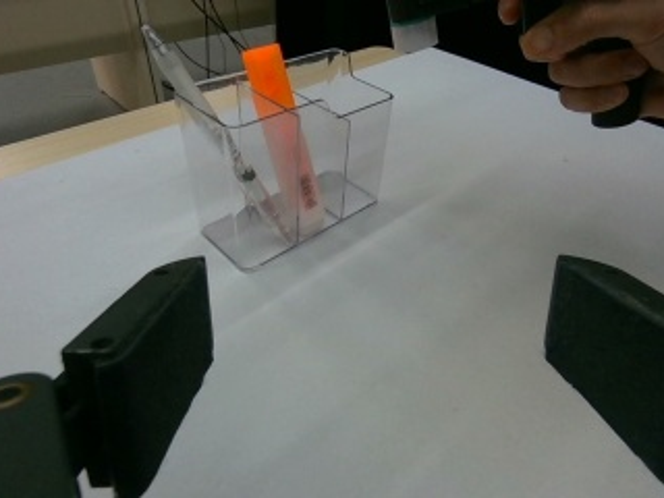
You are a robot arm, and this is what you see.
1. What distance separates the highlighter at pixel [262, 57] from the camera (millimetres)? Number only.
265
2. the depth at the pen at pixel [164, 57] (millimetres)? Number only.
236
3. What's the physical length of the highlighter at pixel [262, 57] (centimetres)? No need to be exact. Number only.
12
